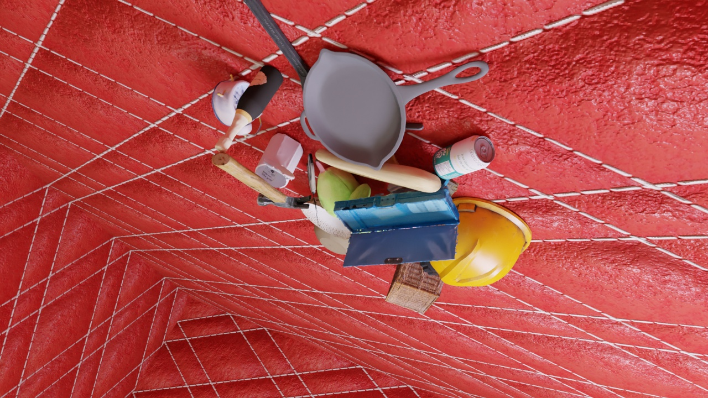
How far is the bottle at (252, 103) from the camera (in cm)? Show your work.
Edge pixels: (276, 68), (219, 151)
Real size across the view ≈ 17.6 cm
Apparent size = √((276 - 219)² + (151 - 68)²) = 101 px
Focal length ≈ 510 px
Depth = focal length × real size / apparent size = 510 × 17.6 / 101 = 88.9 cm
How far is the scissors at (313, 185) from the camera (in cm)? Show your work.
Edge pixels: (309, 153), (315, 216)
Real size across the view ≈ 13.8 cm
Apparent size = √((315 - 309)² + (216 - 153)²) = 63 px
Depth = focal length × real size / apparent size = 510 × 13.8 / 63 = 111.7 cm
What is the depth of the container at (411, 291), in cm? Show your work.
Edge pixels: (428, 262), (412, 310)
Real size across the view ≈ 13.0 cm
Apparent size = √((428 - 412)² + (310 - 262)²) = 51 px
Depth = focal length × real size / apparent size = 510 × 13.0 / 51 = 130.0 cm
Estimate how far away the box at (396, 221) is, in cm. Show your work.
Edge pixels: (351, 235), (459, 221)
Real size across the view ≈ 20.4 cm
Apparent size = √((459 - 351)² + (235 - 221)²) = 109 px
Depth = focal length × real size / apparent size = 510 × 20.4 / 109 = 95.4 cm
